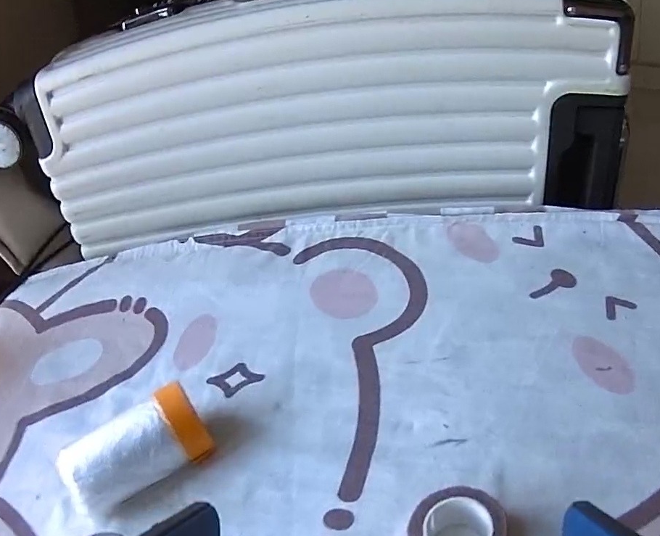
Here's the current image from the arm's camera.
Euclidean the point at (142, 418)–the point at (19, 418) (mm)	155
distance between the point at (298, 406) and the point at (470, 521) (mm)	126
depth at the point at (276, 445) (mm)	282
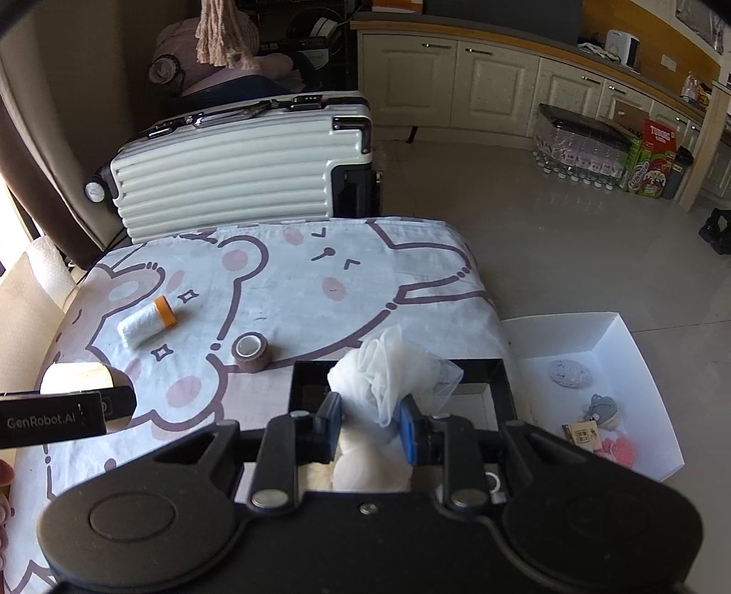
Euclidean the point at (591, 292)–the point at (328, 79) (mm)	1050
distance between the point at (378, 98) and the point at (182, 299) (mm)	1082
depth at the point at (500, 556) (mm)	41
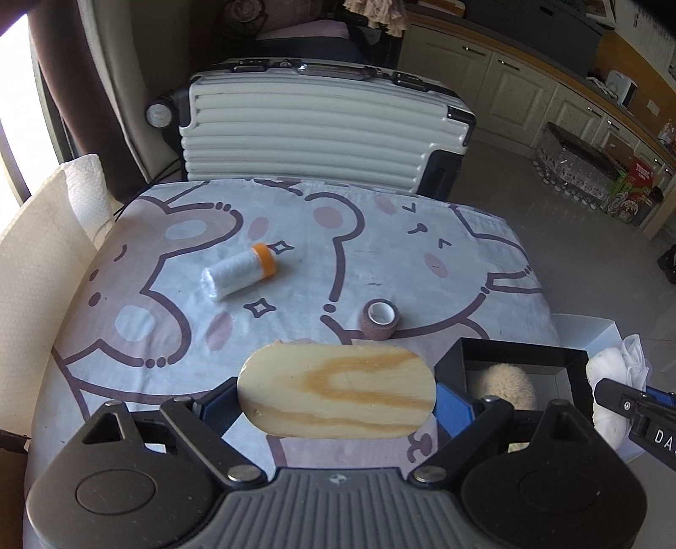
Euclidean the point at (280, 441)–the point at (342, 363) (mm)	189
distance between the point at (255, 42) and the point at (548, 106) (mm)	1266
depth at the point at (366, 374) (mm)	131
